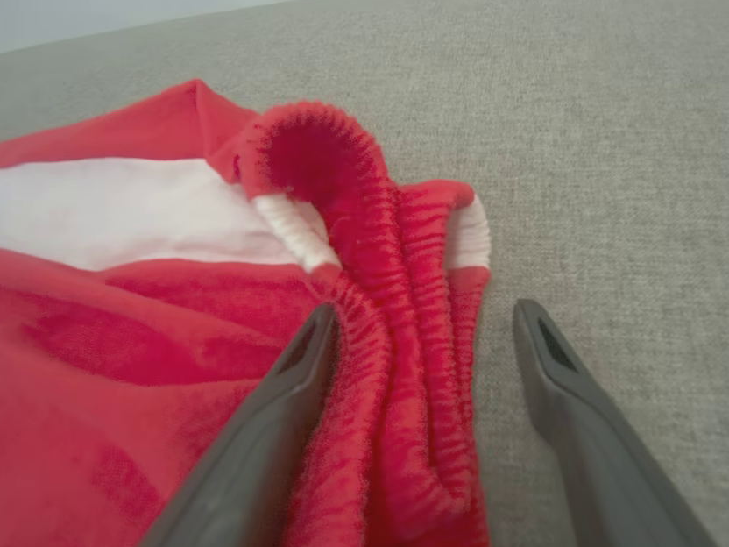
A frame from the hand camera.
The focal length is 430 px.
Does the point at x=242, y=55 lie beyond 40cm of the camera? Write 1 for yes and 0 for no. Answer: 0
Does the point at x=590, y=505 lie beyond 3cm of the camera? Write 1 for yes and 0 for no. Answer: 1
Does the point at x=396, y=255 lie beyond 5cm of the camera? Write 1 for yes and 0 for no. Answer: 1
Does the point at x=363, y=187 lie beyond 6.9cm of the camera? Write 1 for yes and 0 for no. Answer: 1
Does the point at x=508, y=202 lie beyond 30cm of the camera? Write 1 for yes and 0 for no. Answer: 0
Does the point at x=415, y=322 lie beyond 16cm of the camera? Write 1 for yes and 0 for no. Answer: 0
